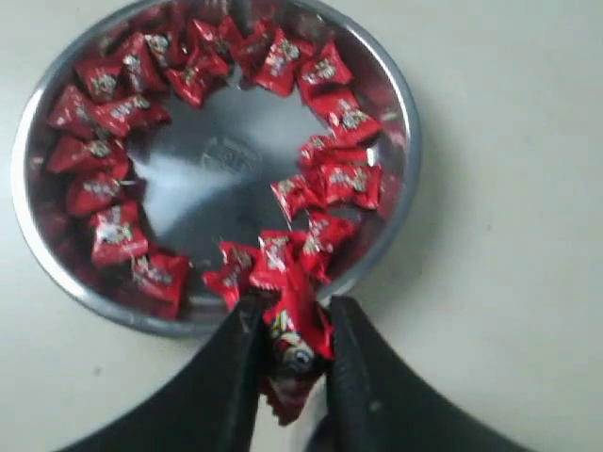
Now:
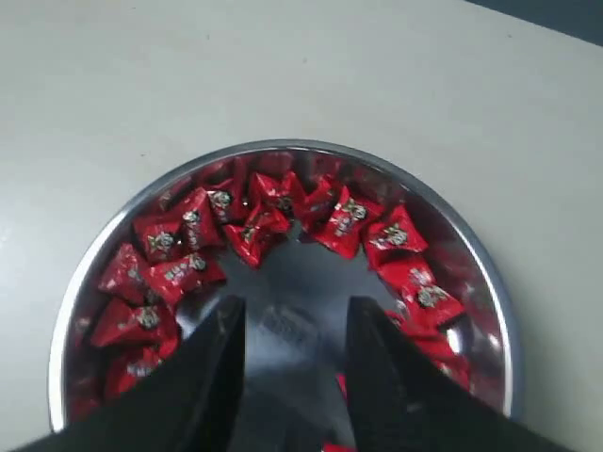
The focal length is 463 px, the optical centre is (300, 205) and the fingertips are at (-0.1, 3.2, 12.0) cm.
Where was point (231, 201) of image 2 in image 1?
[169, 45]
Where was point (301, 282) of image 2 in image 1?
[241, 118]
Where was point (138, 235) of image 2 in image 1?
[81, 78]
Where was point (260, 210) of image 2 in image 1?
[198, 54]
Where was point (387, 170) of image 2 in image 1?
[318, 8]
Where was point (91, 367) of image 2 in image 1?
[52, 191]
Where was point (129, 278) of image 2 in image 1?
[77, 116]
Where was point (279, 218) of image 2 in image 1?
[217, 62]
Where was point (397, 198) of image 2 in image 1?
[327, 35]
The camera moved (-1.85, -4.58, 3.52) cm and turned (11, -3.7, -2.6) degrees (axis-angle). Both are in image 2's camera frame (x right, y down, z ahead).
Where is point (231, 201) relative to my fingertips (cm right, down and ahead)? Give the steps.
In image 1: (169, 45)
Lens distortion: small
With the camera's turn undone = (169, 45) rotated by (-11, 3.7, 2.6) degrees = (211, 136)
Shift in y = 136 - 201 = -65 px
Pixels from centre = 136 - 205 = -69 px
Depth = (focal length * move down - pixels from centre * move ahead) / shift = (463 * (-4.58) - (-69) * 3.52) / (-65) = (-2120.54 - (-242.88)) / (-65) = -1877.66 / (-65) = 28.9 cm
Right of the camera = (x - centre x) * depth / focal length = (231 - 300) * 28.9 / 463 = -4.3 cm
Down from the camera = (y - centre y) * depth / focal length = (201 - 205) * 28.9 / 463 = -0.2 cm
From the fingertips = (right, down, depth) - fingertips = (-4.3, -0.2, 28.9) - (-0.1, 3.2, 12.0) = (-4.2, -3.4, 16.9) cm
If I closed now, would that point be between the fingertips? no
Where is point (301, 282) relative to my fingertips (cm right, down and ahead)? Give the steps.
In image 1: (241, 118)
Lens distortion: small
With the camera's turn undone = (241, 118) rotated by (-11, 3.7, 2.6) degrees = (274, 206)
Shift in y = 206 - 282 = -76 px
Pixels from centre = 206 - 205 = 1 px
Depth = (focal length * move down - pixels from centre * move ahead) / shift = (463 * (-4.58) - 1 * 3.52) / (-76) = (-2120.54 - 3.52) / (-76) = -2124.06 / (-76) = 27.9 cm
Right of the camera = (x - centre x) * depth / focal length = (301 - 300) * 27.9 / 463 = 0.1 cm
Down from the camera = (y - centre y) * depth / focal length = (282 - 205) * 27.9 / 463 = 4.6 cm
From the fingertips = (right, down, depth) - fingertips = (0.1, 4.6, 27.9) - (-0.1, 3.2, 12.0) = (0.2, 1.4, 15.9) cm
If I closed now, would that point be between the fingertips? no
